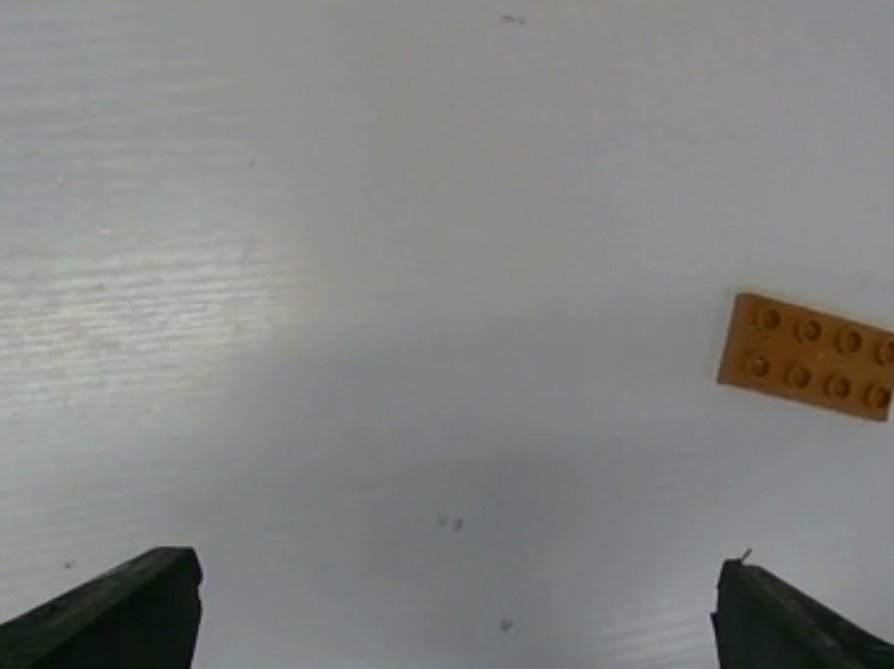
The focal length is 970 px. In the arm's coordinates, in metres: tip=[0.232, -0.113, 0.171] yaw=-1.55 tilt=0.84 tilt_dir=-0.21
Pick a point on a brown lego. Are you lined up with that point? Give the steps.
Brown lego: at (792, 351)
Where the gripper would land if lowered vertically: (348, 486)
Offset right in the picture ~ 0.150 m
Offset up in the picture ~ 0.045 m
Picture right, in the arm's axes = (cos(yaw), sin(yaw)) = (cos(-1.55), sin(-1.55)) = (0.021, -1.000)
Picture up, in the arm's axes = (-sin(yaw), cos(yaw)) = (1.000, 0.021)
Move = offset right * picture right + offset up * picture up = 0.150 * (0.021, -1.000) + 0.045 * (1.000, 0.021) = (0.048, -0.149) m
Target = tip + move = (0.232, -0.113) + (0.048, -0.149) = (0.280, -0.262) m
Distance to move = sqrt(0.048**2 + (-0.149)**2) = 0.157 m
Lined up (within 0.02 m)? 0.157 >= 0.02, so no
